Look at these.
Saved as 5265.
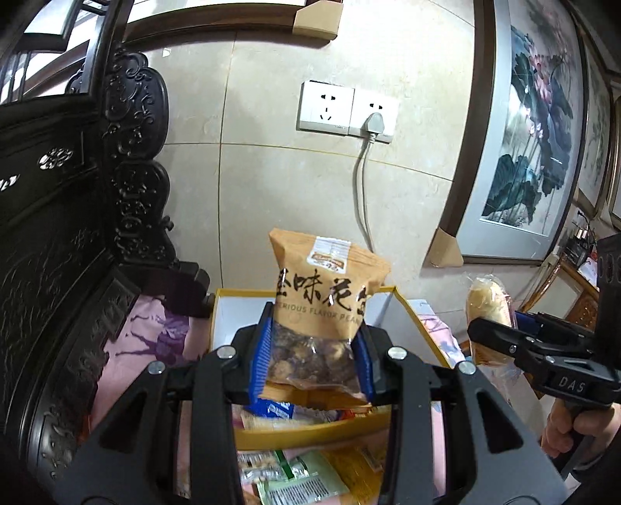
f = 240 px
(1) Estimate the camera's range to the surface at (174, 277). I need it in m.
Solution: approx. 0.384 metres
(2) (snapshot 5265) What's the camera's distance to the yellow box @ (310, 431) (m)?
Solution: approx. 0.194 metres
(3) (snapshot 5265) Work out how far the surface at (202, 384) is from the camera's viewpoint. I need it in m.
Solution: approx. 0.059 metres
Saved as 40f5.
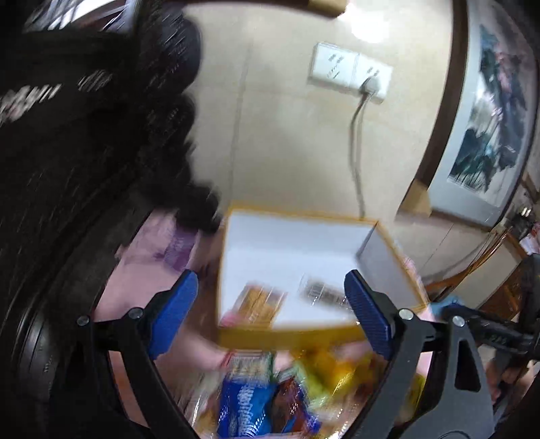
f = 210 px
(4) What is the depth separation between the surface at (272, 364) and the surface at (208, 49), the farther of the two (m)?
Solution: approx. 0.063 metres
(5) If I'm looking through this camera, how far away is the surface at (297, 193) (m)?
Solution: approx. 0.503 metres
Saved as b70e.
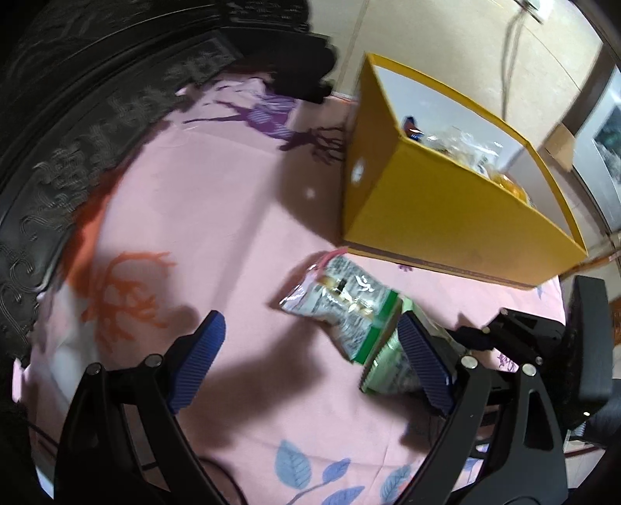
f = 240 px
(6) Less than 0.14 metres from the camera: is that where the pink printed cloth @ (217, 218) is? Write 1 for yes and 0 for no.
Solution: 0
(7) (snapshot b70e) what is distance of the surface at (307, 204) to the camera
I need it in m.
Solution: approx. 0.225 metres
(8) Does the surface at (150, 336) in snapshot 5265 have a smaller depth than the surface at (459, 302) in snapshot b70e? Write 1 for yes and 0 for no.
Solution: 0
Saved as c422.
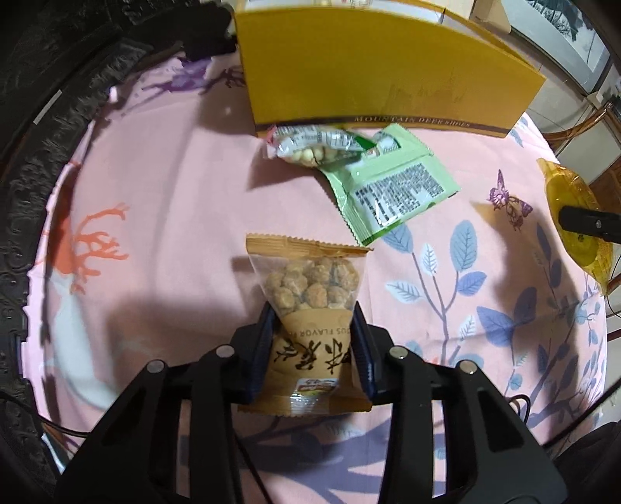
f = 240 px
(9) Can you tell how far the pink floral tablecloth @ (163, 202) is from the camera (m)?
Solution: approx. 0.172 metres
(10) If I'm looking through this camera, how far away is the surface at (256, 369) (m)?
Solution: approx. 0.075 metres
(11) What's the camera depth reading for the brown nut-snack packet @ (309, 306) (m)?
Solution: approx. 0.099 metres
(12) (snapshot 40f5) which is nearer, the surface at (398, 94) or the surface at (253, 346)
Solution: the surface at (253, 346)
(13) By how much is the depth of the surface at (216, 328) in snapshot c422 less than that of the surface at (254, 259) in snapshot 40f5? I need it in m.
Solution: 0.295 metres
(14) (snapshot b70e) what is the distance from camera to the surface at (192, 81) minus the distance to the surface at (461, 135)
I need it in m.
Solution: approx. 0.051 metres
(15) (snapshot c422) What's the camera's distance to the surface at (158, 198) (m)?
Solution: approx. 0.174 metres
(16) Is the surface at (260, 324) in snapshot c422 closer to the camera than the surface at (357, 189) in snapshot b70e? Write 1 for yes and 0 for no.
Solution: 1
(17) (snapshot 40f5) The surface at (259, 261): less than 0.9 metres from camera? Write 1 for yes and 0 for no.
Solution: 1
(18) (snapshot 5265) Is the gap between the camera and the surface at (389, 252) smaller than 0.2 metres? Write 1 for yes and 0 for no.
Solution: 0
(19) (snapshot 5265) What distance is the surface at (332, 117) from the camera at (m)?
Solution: approx. 0.358 metres
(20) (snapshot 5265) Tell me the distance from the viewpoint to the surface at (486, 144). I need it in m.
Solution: approx. 0.359 metres
